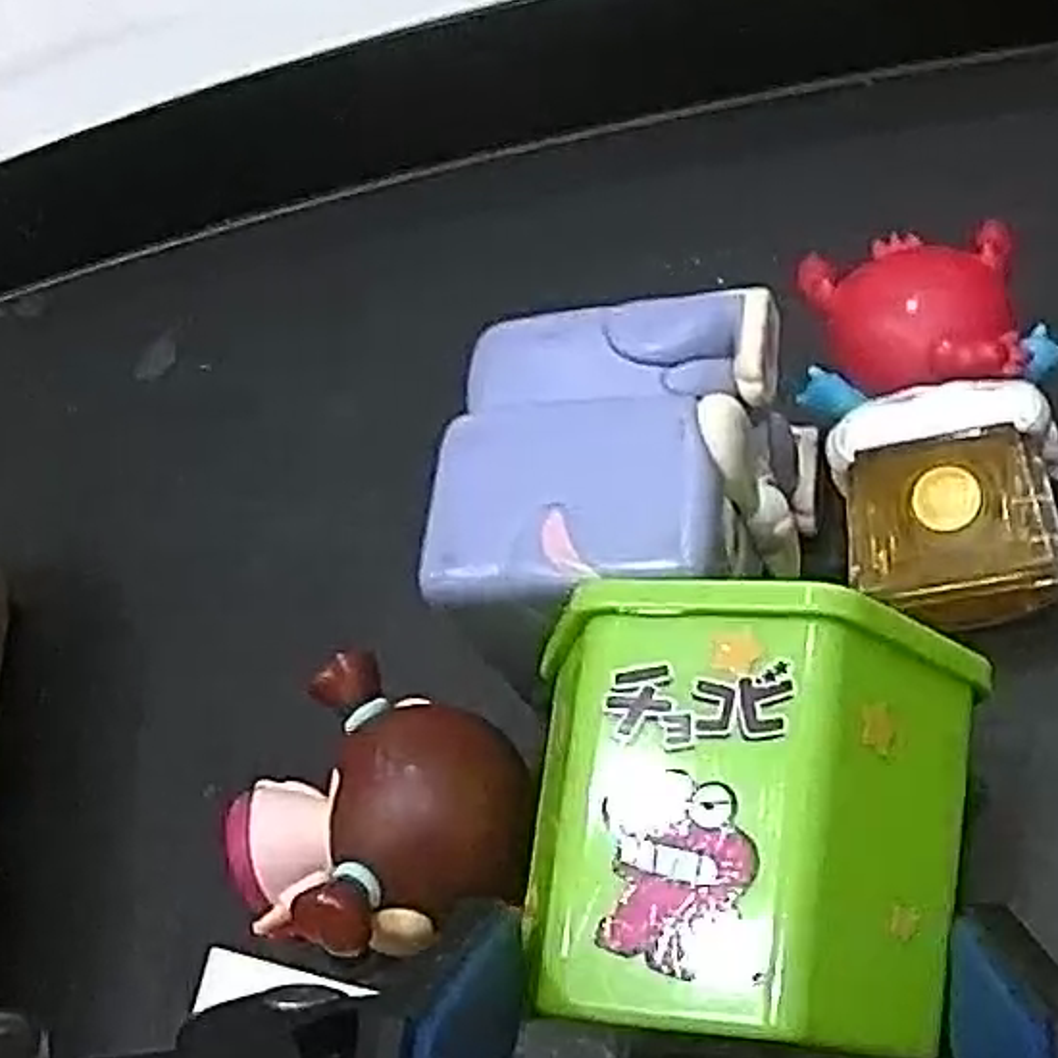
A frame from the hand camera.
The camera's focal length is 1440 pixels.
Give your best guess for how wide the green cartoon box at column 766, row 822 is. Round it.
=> Approx. 4 cm.
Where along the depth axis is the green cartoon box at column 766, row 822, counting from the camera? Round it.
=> Approx. 14 cm.
